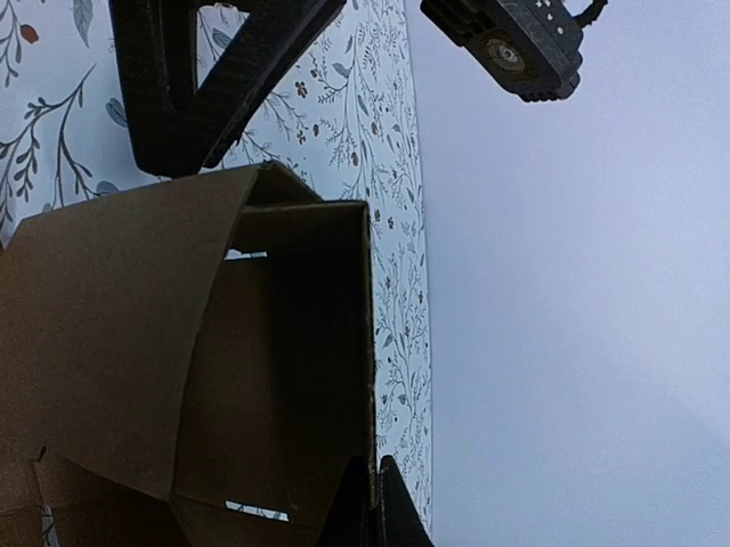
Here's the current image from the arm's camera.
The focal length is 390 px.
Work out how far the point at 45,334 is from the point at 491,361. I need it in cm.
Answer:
Roughly 58.6cm in a straight line.
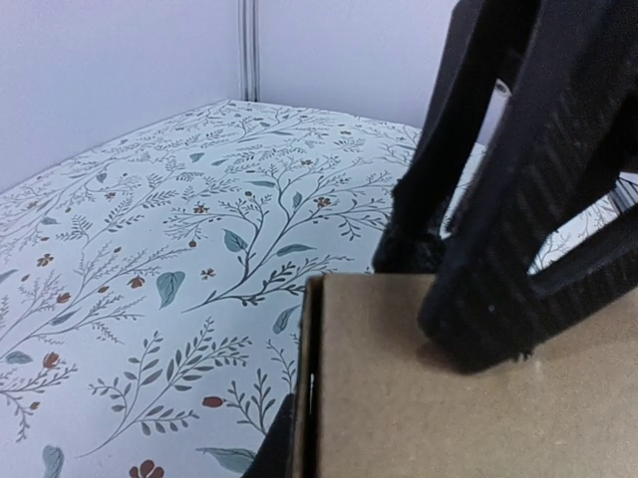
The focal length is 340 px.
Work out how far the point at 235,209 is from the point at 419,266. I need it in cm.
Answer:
Roughly 23.3cm in a straight line.
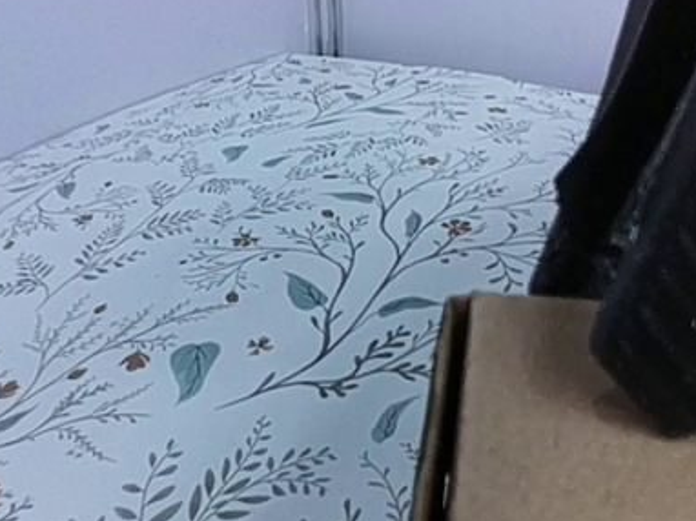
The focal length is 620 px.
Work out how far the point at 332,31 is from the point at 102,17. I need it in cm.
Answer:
Roughly 30.7cm in a straight line.
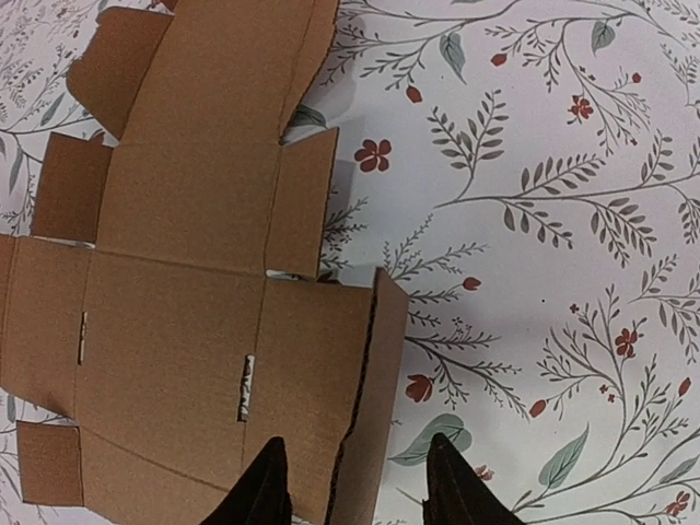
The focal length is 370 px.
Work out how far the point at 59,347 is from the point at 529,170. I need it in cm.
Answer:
Roughly 26.4cm in a straight line.
